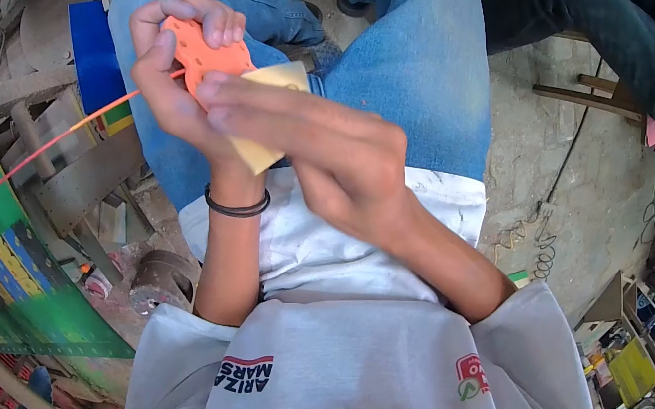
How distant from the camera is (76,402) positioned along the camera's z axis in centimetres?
179.1

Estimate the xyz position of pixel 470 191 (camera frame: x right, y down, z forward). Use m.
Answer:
(0.155, -0.016, 0.308)

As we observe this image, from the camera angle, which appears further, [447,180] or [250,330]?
[447,180]

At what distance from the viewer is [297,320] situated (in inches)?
9.11

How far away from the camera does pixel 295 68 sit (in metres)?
0.148

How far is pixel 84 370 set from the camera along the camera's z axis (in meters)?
1.445

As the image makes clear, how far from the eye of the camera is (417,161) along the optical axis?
11.40 inches

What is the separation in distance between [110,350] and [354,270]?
353 mm

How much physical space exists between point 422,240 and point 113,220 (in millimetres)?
550

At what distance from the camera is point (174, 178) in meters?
0.266

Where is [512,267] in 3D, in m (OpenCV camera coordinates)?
(0.833, 0.265, 1.170)

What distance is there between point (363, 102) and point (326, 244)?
0.135 m

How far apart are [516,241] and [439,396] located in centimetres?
117.5

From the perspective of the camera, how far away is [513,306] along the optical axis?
248 millimetres

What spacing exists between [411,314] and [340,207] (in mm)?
140

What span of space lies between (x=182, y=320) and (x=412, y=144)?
274 mm

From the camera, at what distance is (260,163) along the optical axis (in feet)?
0.436

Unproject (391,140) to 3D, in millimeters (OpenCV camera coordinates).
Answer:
(32, -32, 148)

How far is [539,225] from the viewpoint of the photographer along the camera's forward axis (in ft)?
3.507
